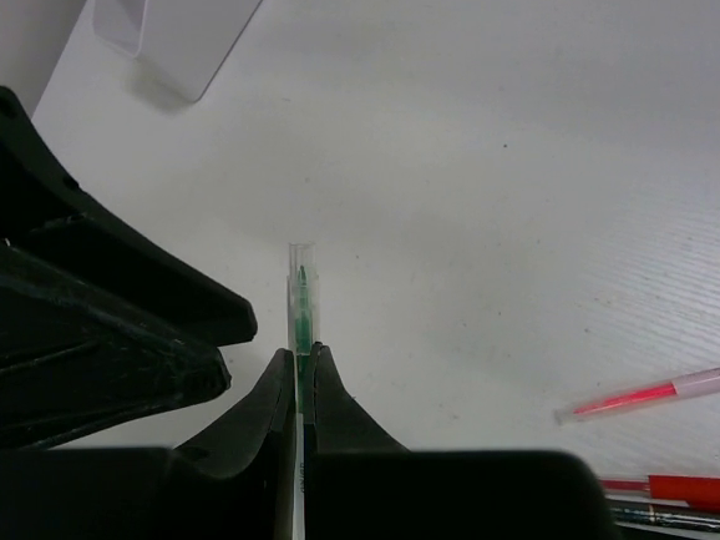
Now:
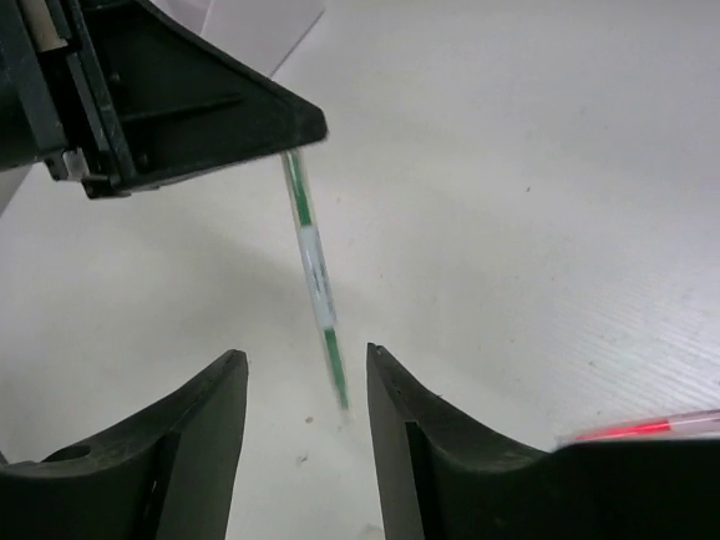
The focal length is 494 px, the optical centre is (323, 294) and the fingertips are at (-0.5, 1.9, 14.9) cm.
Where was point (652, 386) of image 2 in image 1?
[654, 348]
